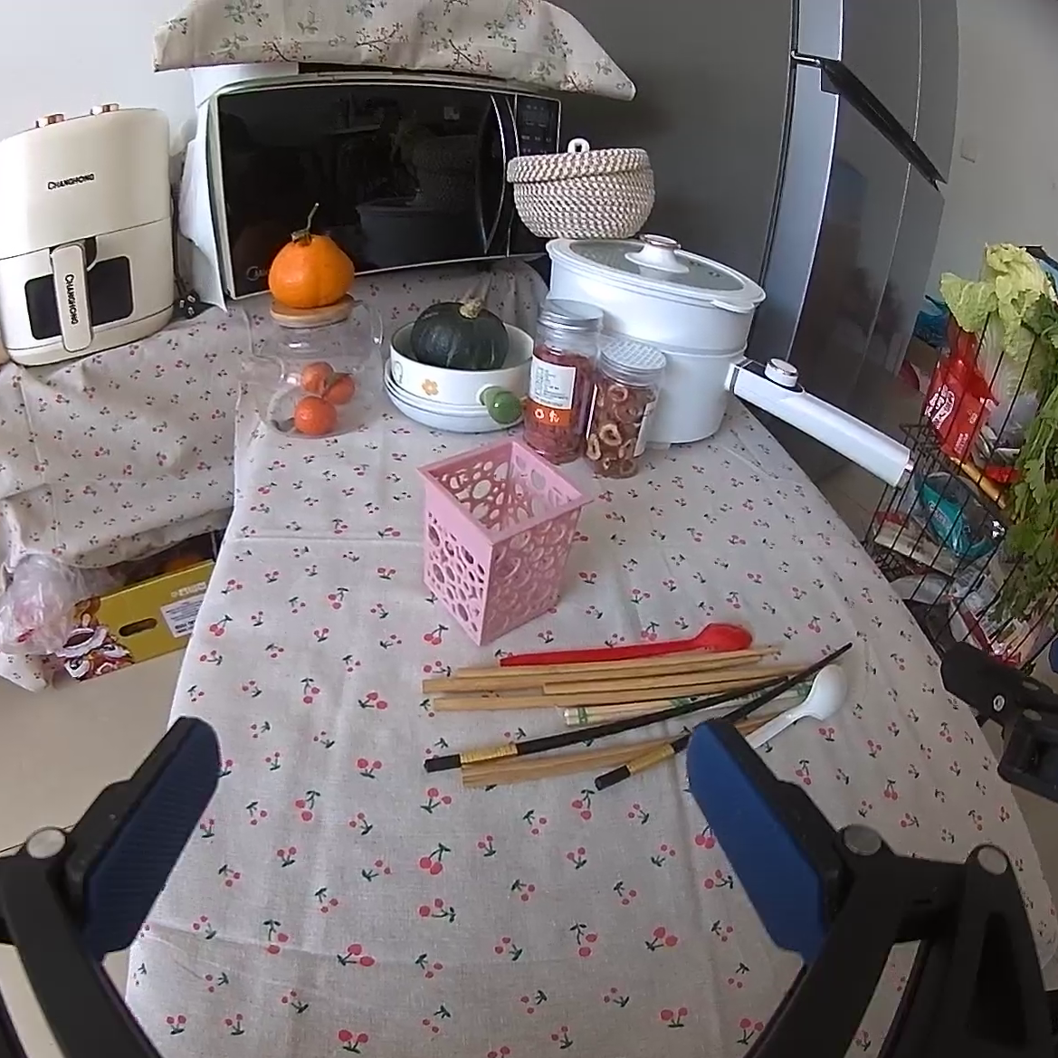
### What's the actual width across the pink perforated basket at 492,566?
3.7in

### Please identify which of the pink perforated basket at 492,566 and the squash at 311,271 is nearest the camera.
the pink perforated basket

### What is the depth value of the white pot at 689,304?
16.5in

